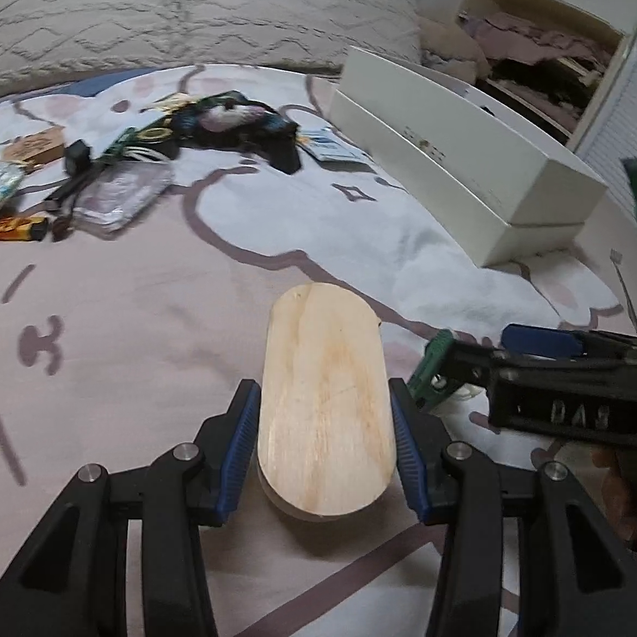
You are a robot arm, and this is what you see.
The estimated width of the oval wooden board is 41 millimeters.
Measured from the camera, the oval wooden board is 94 millimeters away.
